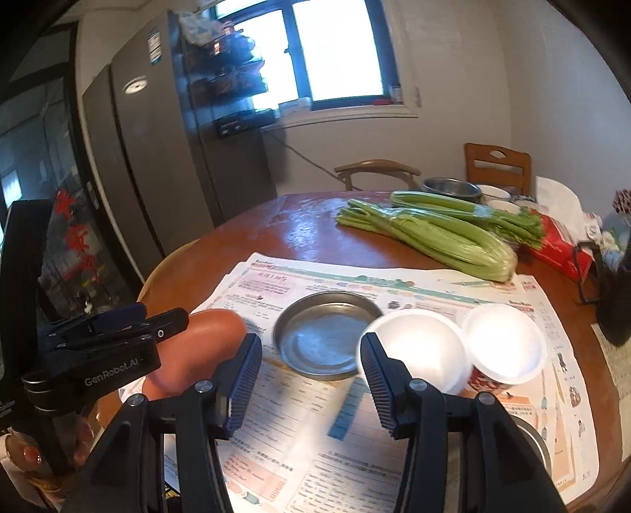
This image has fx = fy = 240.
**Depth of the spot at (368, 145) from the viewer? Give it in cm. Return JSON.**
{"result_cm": 121.4}

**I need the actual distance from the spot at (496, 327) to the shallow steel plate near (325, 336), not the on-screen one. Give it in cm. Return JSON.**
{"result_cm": 21.4}

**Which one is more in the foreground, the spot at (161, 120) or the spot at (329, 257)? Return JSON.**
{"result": "spot at (329, 257)"}

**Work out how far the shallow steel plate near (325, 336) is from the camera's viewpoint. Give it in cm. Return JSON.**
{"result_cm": 29.9}

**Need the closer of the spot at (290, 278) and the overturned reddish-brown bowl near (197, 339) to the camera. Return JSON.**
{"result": "overturned reddish-brown bowl near (197, 339)"}

